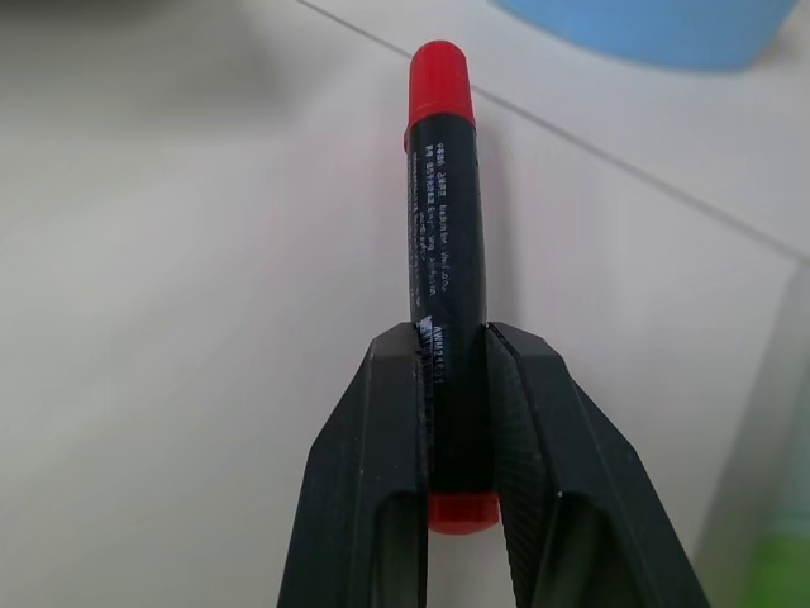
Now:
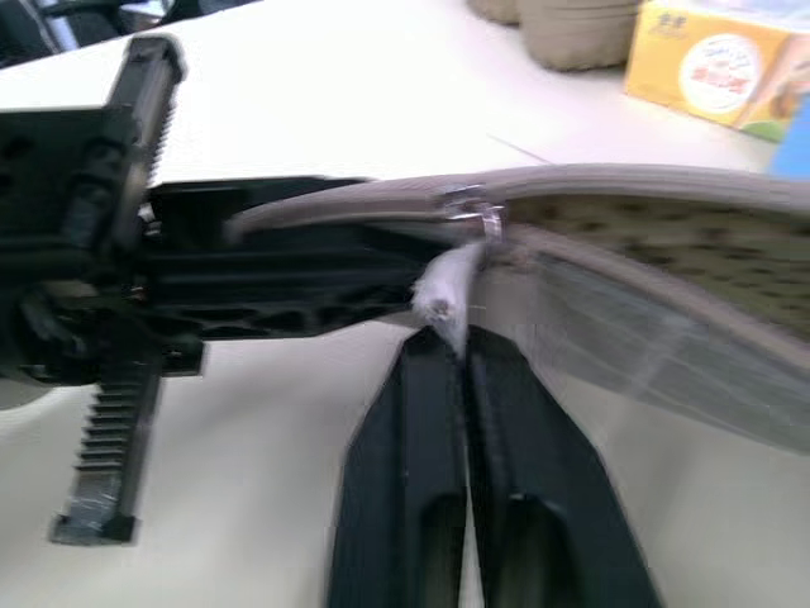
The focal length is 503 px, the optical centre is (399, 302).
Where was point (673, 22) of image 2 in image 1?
out of view
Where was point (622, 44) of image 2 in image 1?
out of view
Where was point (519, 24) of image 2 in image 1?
out of view
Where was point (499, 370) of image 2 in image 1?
on the gripper
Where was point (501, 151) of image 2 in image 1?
out of view
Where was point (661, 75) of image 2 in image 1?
out of view
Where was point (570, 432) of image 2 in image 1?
on the gripper
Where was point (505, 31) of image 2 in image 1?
out of view
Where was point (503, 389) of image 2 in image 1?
on the gripper
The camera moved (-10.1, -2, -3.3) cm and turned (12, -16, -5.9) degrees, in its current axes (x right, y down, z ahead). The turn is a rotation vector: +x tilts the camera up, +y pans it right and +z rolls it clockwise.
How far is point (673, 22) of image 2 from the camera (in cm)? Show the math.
In image 1: out of view, so can't triangulate
Depth ≈ 31.7 cm
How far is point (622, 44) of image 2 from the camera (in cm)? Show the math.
In image 1: out of view, so can't triangulate
Depth ≈ 37.2 cm
